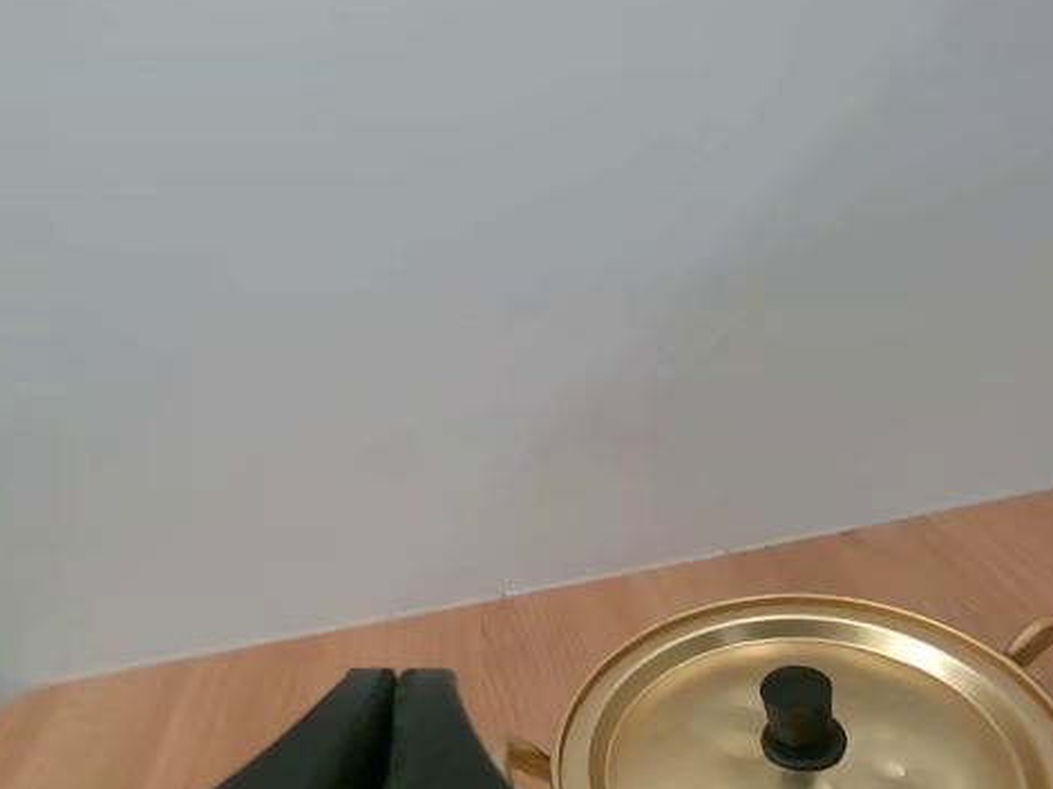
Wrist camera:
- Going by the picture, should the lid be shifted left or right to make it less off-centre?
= left
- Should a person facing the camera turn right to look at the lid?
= no
